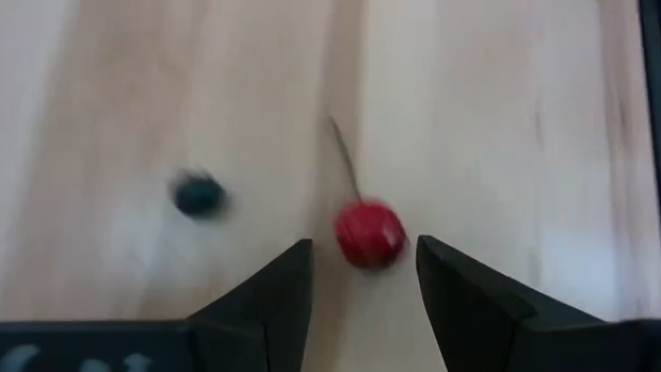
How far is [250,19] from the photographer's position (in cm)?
13.0

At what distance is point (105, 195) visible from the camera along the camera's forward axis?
0.357ft

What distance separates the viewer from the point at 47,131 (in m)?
0.110

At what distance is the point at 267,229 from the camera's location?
11.4 cm

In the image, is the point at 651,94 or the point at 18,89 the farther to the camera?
the point at 651,94

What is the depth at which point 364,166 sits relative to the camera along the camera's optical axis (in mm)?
124

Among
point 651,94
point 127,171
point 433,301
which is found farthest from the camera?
point 651,94

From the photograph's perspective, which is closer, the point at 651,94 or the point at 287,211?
the point at 287,211

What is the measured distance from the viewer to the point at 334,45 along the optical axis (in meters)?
0.133

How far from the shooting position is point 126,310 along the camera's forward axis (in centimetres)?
10.3

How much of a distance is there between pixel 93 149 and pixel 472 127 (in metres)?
0.135

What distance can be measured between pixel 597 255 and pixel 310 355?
115mm

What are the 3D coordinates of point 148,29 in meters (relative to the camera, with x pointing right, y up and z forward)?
(-0.065, 0.056, 0.123)

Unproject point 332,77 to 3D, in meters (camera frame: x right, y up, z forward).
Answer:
(0.001, 0.041, 0.130)

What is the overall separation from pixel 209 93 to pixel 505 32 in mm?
124

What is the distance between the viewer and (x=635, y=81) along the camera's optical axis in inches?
5.99

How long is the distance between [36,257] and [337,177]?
0.314ft
